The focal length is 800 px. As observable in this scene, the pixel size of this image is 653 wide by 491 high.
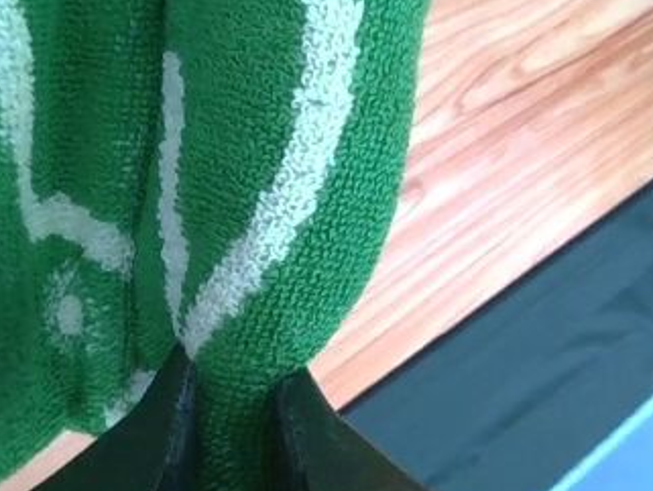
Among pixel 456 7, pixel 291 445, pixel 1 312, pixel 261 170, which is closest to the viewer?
pixel 291 445

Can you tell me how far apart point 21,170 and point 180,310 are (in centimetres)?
4.0

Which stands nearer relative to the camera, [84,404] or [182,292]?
[182,292]

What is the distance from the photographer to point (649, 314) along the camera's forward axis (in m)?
0.34

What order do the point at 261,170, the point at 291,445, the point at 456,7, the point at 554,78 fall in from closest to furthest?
the point at 291,445 → the point at 261,170 → the point at 456,7 → the point at 554,78

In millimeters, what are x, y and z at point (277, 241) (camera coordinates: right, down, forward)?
(-8, -1, 120)

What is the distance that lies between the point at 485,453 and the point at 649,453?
0.484ft

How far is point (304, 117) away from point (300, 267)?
2.3 cm

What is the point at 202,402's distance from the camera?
0.400 ft

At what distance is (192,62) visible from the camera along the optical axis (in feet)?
0.42

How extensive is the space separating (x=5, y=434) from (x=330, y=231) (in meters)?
0.08

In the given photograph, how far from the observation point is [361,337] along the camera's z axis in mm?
232

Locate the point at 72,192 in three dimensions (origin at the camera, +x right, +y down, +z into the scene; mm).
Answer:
(-48, -10, 145)

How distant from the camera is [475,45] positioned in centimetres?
21.8

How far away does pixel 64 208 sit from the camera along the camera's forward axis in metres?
0.14

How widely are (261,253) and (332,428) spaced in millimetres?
30

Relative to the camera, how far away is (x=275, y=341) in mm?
122

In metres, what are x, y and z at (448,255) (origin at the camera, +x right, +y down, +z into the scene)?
(0.036, 0.003, 0.245)

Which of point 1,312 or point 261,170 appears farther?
point 1,312

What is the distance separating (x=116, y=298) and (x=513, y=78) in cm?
13.8

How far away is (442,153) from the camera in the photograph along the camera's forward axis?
22.5 centimetres

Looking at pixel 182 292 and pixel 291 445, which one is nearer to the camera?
pixel 291 445

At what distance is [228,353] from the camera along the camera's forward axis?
12.2cm
